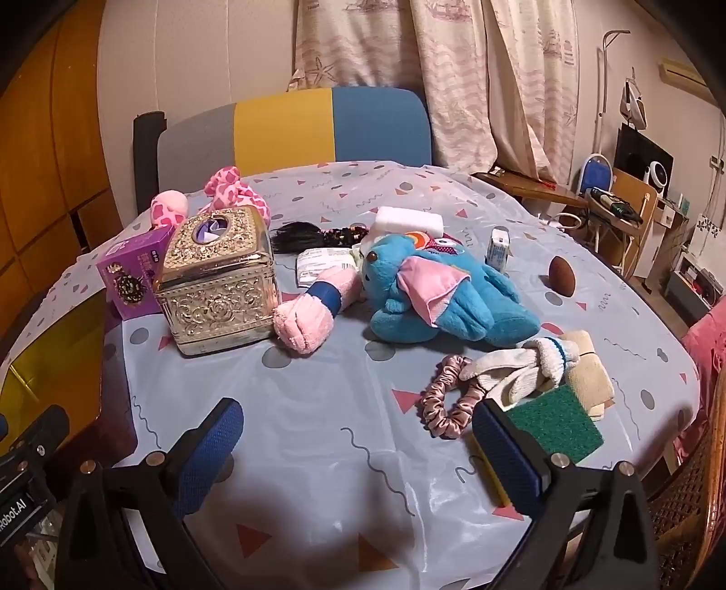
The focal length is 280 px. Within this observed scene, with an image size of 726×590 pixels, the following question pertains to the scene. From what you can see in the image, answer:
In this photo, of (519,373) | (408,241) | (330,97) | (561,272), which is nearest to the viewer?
(519,373)

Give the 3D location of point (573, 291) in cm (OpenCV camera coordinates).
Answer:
(34.4, -4.1, 34.4)

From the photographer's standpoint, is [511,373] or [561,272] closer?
[511,373]

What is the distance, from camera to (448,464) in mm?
179

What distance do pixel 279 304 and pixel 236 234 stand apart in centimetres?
8.5

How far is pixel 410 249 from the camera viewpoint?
10.76 inches

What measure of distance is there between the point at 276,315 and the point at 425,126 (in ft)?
3.33

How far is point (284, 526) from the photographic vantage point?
0.476ft

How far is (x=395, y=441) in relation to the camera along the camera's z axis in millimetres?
198

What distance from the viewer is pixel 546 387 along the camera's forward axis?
0.21 meters

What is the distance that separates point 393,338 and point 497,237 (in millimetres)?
205

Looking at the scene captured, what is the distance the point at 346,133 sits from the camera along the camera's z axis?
2.821 feet

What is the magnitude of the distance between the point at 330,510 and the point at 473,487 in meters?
0.10

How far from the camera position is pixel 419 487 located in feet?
0.55

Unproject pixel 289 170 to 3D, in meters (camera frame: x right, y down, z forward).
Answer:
(-0.219, -0.476, 0.801)

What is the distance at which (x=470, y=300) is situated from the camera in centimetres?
23.9

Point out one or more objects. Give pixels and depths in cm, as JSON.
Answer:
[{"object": "embossed metal tissue box", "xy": [218, 290], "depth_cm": 22.9}, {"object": "green scouring sponge", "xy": [556, 427], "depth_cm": 16.3}, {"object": "blue plush bear", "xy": [435, 290], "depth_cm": 23.5}, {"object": "rolled pink sock", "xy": [313, 312], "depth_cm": 26.4}, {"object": "knotted white knit glove", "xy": [522, 367], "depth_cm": 21.0}, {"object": "tablecloth", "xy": [317, 409], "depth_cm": 22.3}]

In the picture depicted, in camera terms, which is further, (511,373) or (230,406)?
(511,373)
